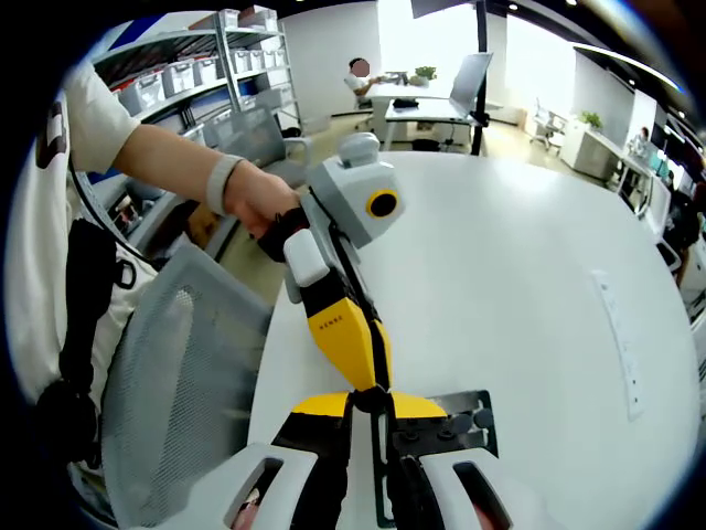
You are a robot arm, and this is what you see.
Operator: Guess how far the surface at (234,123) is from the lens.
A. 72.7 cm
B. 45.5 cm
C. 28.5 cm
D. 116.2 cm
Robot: D.
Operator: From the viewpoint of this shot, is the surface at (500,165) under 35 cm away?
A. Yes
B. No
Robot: B.
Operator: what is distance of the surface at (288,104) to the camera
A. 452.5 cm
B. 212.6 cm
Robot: B.
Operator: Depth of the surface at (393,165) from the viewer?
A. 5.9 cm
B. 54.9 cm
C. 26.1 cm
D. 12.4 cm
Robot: B.
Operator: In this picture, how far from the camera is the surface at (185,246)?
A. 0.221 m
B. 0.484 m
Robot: A.
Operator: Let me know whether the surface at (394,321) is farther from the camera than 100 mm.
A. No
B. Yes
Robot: B.
